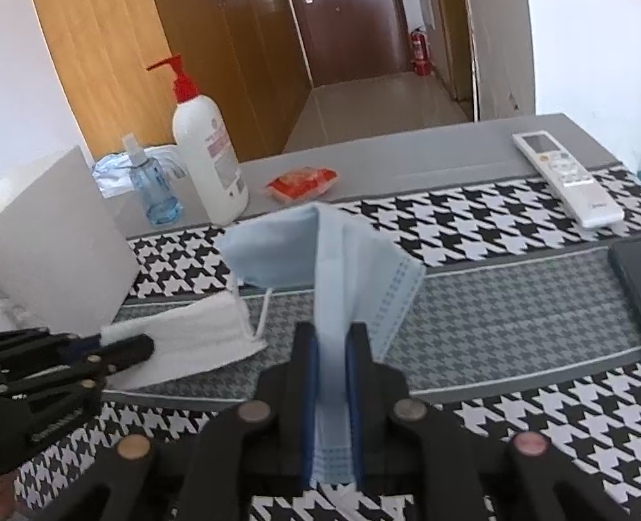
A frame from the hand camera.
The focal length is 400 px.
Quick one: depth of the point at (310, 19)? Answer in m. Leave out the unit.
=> 3.23
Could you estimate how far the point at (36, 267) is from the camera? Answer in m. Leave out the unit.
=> 0.26
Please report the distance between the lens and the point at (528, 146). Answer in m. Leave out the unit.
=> 0.39
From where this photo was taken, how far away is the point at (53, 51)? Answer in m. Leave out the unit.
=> 1.23
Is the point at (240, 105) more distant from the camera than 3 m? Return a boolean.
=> False
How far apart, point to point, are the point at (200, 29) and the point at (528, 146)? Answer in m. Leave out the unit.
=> 1.60
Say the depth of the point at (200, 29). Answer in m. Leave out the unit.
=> 1.48
